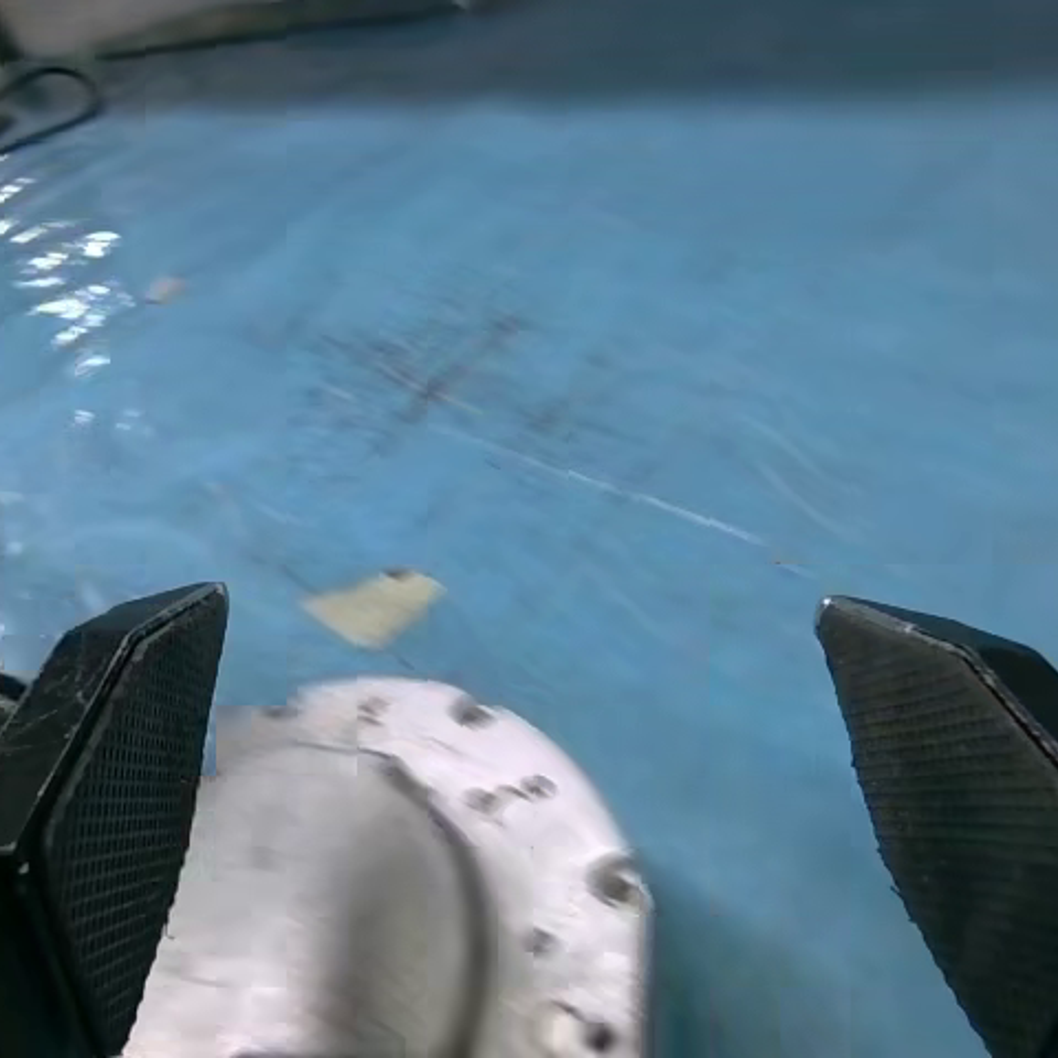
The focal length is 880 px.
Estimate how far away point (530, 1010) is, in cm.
10.6
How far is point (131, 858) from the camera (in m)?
0.071
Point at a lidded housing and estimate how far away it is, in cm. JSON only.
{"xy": [406, 880], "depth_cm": 11.8}
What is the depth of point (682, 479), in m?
0.207
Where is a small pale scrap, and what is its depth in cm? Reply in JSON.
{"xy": [375, 607], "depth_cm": 20.8}
